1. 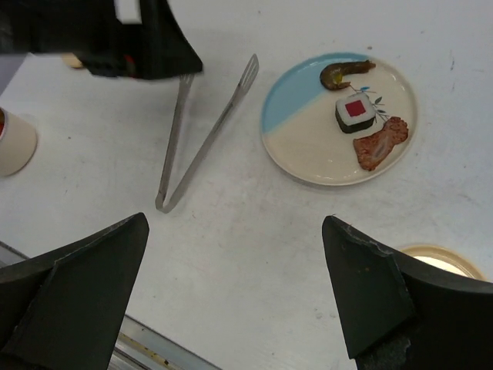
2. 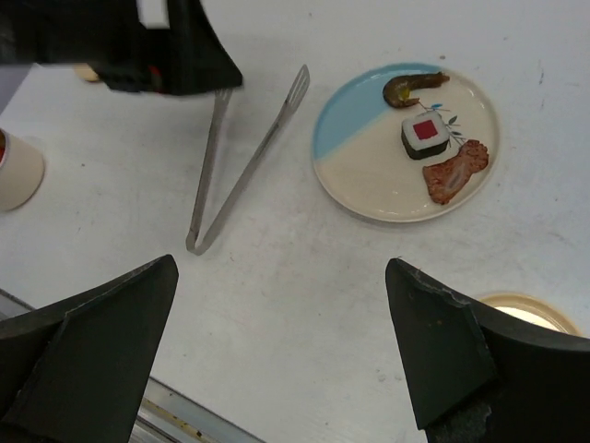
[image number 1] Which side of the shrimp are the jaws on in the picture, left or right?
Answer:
left
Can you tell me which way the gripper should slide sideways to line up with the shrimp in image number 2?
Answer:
right
